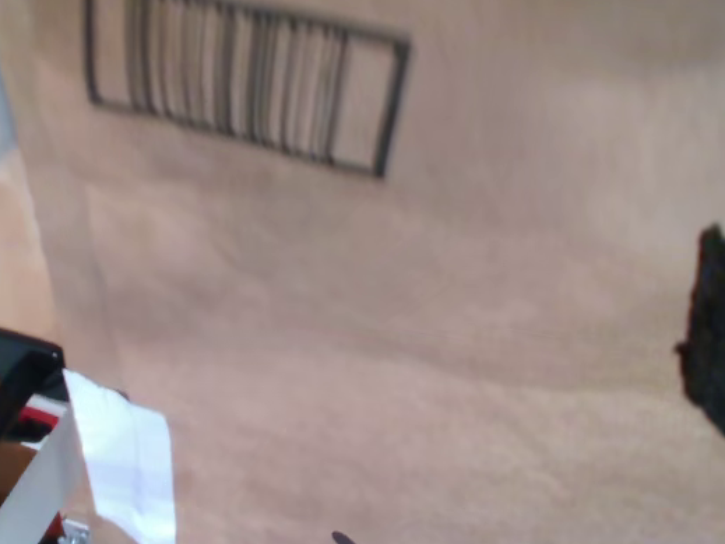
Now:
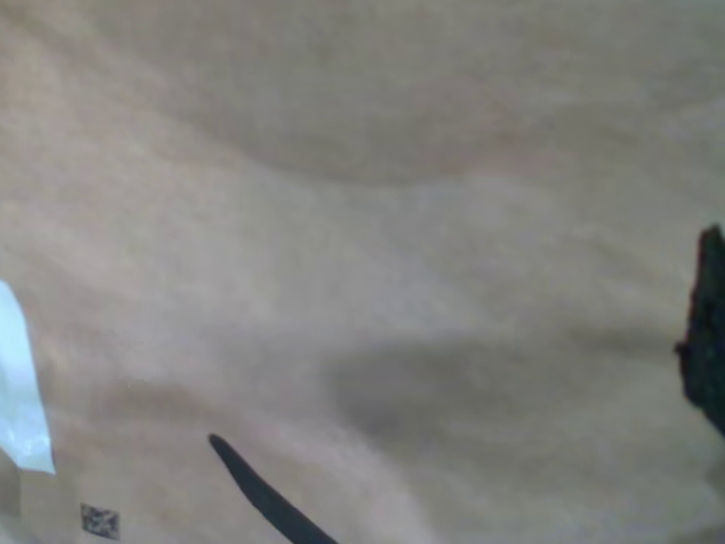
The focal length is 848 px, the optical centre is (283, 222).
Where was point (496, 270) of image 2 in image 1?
[624, 449]
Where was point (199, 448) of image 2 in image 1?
[322, 541]
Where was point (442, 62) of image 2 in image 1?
[605, 319]
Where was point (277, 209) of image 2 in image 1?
[437, 391]
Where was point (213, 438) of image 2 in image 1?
[335, 534]
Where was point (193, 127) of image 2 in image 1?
[372, 332]
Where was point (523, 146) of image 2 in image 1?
[662, 376]
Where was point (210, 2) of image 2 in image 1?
[409, 259]
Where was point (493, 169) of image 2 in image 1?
[635, 388]
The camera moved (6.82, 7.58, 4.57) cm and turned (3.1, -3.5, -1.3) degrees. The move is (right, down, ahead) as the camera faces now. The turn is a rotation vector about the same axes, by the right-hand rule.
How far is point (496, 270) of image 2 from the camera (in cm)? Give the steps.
Same point in image 1: (624, 449)
Lens distortion: small
Corrected for the turn = (624, 449) rotated by (-3.1, 3.5, 1.3) degrees = (686, 515)
Shift in y = 515 - 270 = 245 px
Pixels from centre = 515 - 222 = 293 px
Depth = (focal length * move down - pixels from centre * move ahead) / shift = (848 * 7.58 - 293 * 4.57) / 245 = (6427.84 - 1339.01) / 245 = 5088.83 / 245 = 20.8 cm
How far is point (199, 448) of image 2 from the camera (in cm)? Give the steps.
Same point in image 1: (322, 541)
Lens distortion: small
Corrected for the turn = (322, 541) rotated by (-3.1, 3.5, 1.3) degrees = (368, 598)
Shift in x = 368 - 199 = 169 px
Pixels from centre = 368 - 283 = 85 px
Depth = (focal length * move right - pixels from centre * move ahead) / shift = (848 * 6.82 - 85 * 4.57) / 169 = (5783.36 - 388.45) / 169 = 5394.91 / 169 = 31.9 cm
